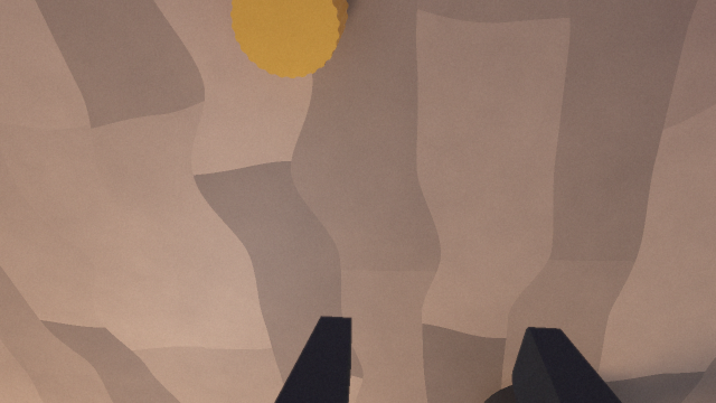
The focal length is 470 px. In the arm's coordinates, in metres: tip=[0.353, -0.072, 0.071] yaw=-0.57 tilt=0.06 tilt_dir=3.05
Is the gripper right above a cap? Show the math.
Cap: pixel (289, 33)
Going straight down, the gripper lands at: (427, 95)
Offset right in the image ≈ -0.051 m
Offset up in the image ≈ 0.030 m
Image right, in the arm's axes = (cos(yaw), sin(yaw)) = (cos(-0.57), sin(-0.57)) = (0.842, -0.540)
Image up, in the arm's axes = (-sin(yaw), cos(yaw)) = (0.540, 0.842)
Move = offset right · image right + offset up · image up = -0.051 · (0.842, -0.540) + 0.030 · (0.540, 0.842) = (-0.027, 0.053) m
Goal = tip + move = (0.353, -0.072) + (-0.027, 0.053) = (0.326, -0.019) m
Distance to move = √((-0.027)² + 0.053²) = 0.059 m
Lined up (within 0.02 m)? 0.059 ≥ 0.02, so no
